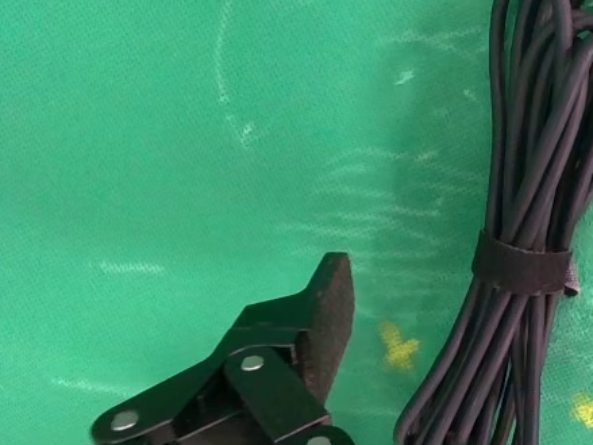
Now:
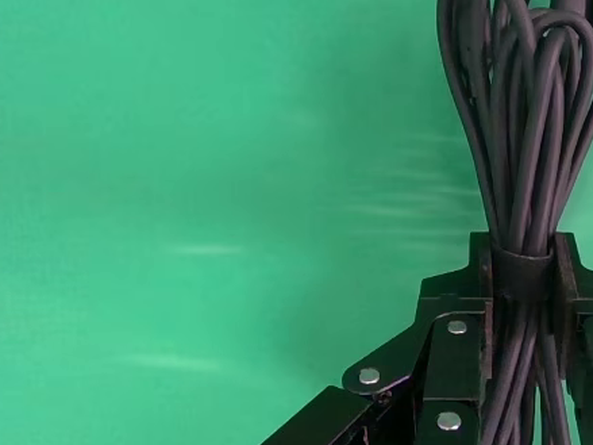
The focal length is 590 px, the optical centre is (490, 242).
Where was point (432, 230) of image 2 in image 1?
[379, 253]
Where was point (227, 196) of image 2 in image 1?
[151, 212]
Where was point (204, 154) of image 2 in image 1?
[125, 165]
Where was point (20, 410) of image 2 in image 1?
out of view
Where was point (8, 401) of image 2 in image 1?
out of view
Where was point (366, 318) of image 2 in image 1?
hidden
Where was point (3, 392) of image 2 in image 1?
out of view
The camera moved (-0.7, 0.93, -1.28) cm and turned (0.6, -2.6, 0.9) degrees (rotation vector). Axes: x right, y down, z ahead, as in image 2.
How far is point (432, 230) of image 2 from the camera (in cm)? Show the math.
In image 1: (379, 253)
Lens distortion: small
Corrected for the turn = (379, 253) rotated by (-0.6, 2.6, -0.9) degrees = (407, 261)
Disparity in y = 261 - 230 = 31 px
Pixels from centre = 261 - 242 = 19 px
Depth = (focal length * move down - pixels from centre * move ahead) / disparity = (590 * 0.93 - 19 * (-1.28)) / 31 = (548.7 - (-24.32)) / 31 = 573.02 / 31 = 18.5 cm
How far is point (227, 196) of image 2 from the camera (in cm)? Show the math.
In image 1: (151, 212)
Lens distortion: small
Corrected for the turn = (151, 212) rotated by (-0.6, 2.6, -0.9) degrees = (185, 224)
Disparity in x = 185 - 227 = -42 px
Pixels from centre = 185 - 490 = -305 px
Depth = (focal length * move right - pixels from centre * move ahead) / disparity = (590 * (-0.7) - (-305) * (-1.28)) / (-42) = (-413 - 390.4) / (-42) = -803.4 / (-42) = 19.1 cm
